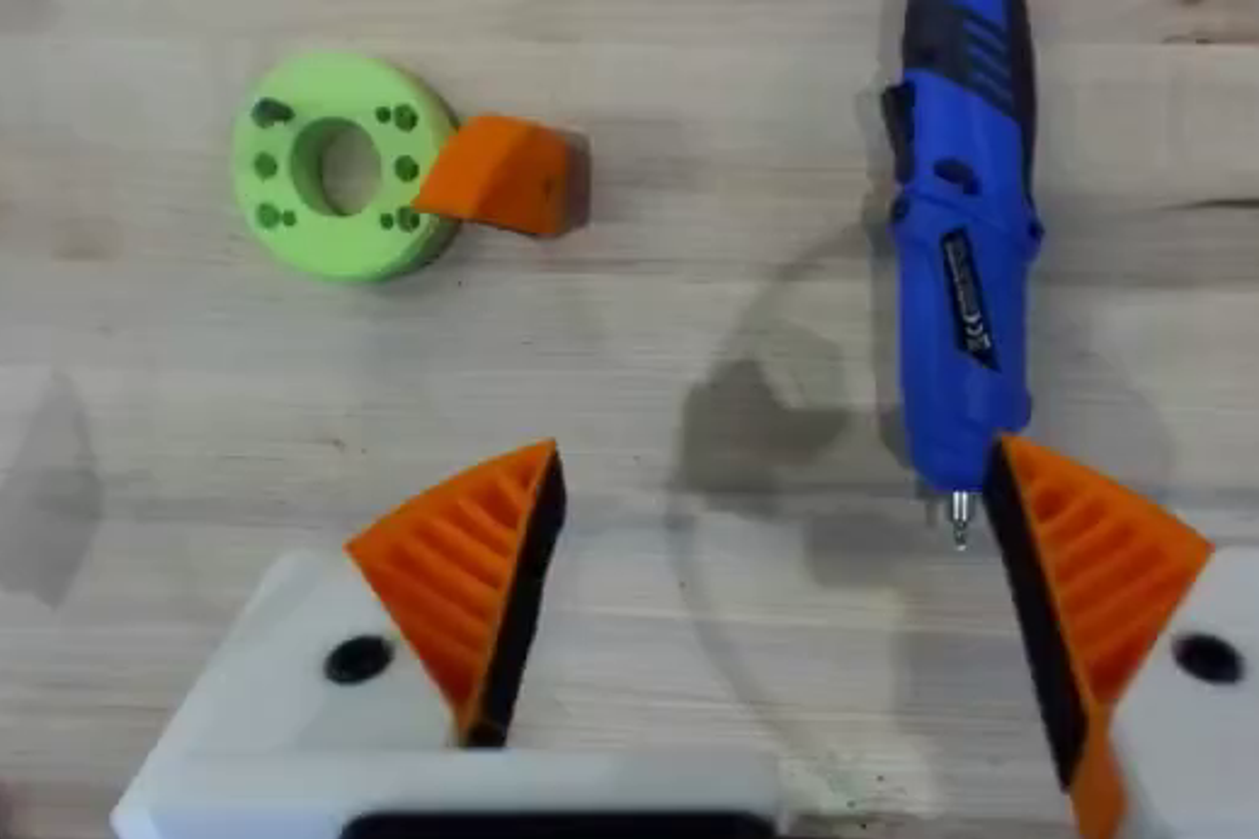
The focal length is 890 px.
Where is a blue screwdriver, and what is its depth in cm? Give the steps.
Pixel: (961, 98)
Edge pixels: (897, 275), (1028, 269)
Apparent size = √((1028 − 897)² + (275 − 269)²) = 131 px
True size ≈ 4.6 cm
Distance from the camera = focal length × true size / apparent size = 890 × 4.6 / 131 = 31.3 cm
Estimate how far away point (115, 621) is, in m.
0.405
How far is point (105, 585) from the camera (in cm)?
40.3
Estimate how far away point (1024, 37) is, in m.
0.311
